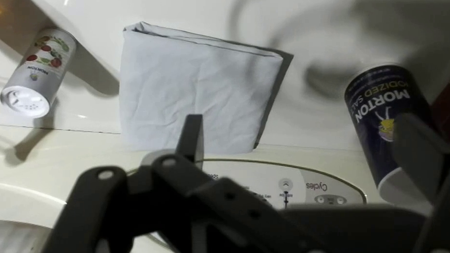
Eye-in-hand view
[INFO] the small white shaker depth (from camera) (m): 0.32
[INFO] longest side of the small white shaker (m): 0.09
